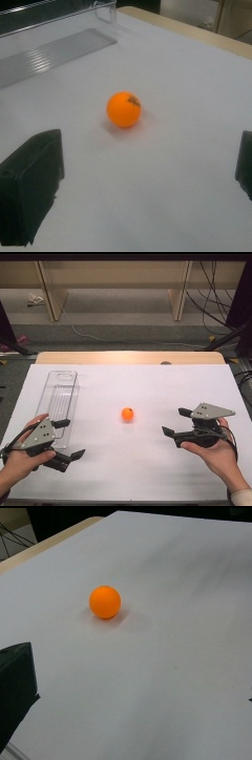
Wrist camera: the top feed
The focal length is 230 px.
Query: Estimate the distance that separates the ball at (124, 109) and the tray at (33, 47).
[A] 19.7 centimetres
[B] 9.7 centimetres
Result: A
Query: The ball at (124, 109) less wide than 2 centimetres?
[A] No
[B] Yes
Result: A
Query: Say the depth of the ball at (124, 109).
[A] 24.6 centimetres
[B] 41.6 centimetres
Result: A
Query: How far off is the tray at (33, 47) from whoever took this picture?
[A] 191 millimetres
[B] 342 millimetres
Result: B
